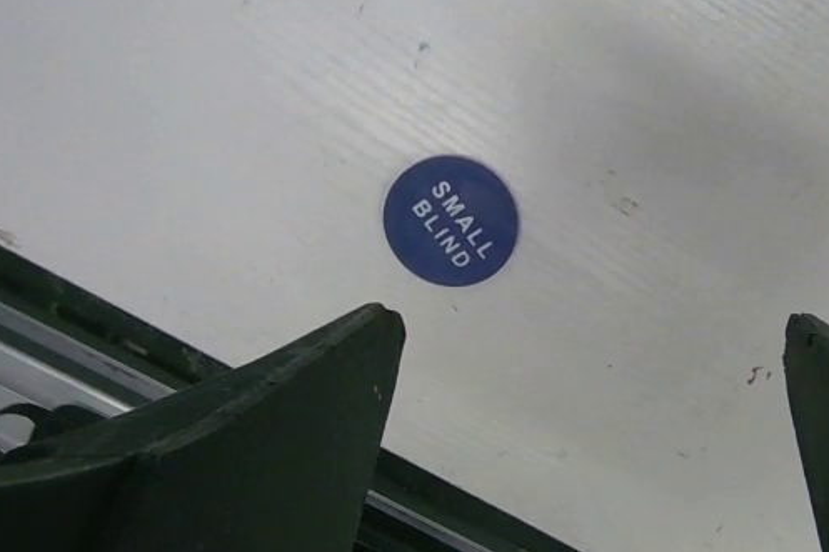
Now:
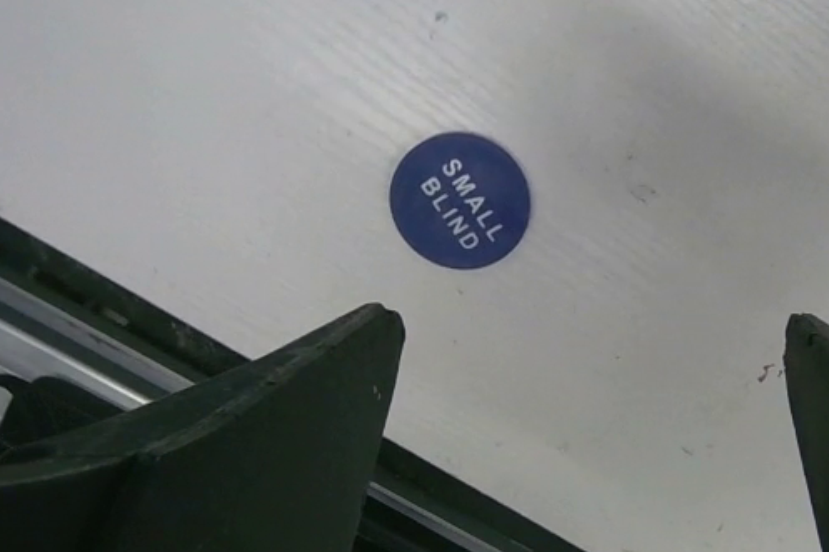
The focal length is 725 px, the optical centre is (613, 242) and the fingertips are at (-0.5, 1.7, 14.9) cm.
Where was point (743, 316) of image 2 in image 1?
[729, 320]
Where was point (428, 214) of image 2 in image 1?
[420, 235]
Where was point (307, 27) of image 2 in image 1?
[298, 61]
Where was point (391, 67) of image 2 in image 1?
[379, 96]
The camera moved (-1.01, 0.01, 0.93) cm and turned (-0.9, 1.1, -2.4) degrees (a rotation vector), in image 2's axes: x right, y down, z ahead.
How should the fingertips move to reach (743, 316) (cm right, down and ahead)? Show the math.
In image 1: (729, 320)
Lens distortion: small
Corrected for the turn = (729, 320) rotated by (0.9, -1.1, 2.4) degrees = (711, 313)
Parallax in x = 711 − 743 = -32 px
Pixels from centre = 711 − 613 = 98 px
Depth = (focal length × move right − pixels from centre × move ahead) / parallax = (725 × (-1.01) − 98 × 0.93) / (-32) = (-732.25 − 91.14) / (-32) = -823.39 / (-32) = 25.7 cm
Right of the camera = (x − centre x) × depth / focal length = (743 − 613) × 25.7 / 725 = 4.6 cm
Down from the camera = (y − centre y) × depth / focal length = (316 − 242) × 25.7 / 725 = 2.6 cm
From the fingertips = (right, down, depth) − fingertips = (4.6, 2.6, 25.7) − (-0.5, 1.7, 14.9) = (5.1, 0.9, 10.8) cm
Between the fingers? no
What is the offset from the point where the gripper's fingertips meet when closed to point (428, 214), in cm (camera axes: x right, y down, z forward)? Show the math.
In image 1: (420, 235)
Lens distortion: small
Corrected for the turn = (420, 235) rotated by (0.9, -1.1, 2.4) degrees = (406, 215)
Parallax in x = 406 − 428 = -22 px
Pixels from centre = 406 − 613 = -207 px
Depth = (focal length × move right − pixels from centre × move ahead) / parallax = (725 × (-1.01) − (-207) × 0.93) / (-22) = (-732.25 − (-192.51)) / (-22) = -539.74 / (-22) = 24.5 cm
Right of the camera = (x − centre x) × depth / focal length = (428 − 613) × 24.5 / 725 = -6.3 cm
Down from the camera = (y − centre y) × depth / focal length = (214 − 242) × 24.5 / 725 = -0.9 cm
From the fingertips = (right, down, depth) − fingertips = (-6.3, -0.9, 24.5) − (-0.5, 1.7, 14.9) = (-5.8, -2.6, 9.6) cm
Between the fingers? no
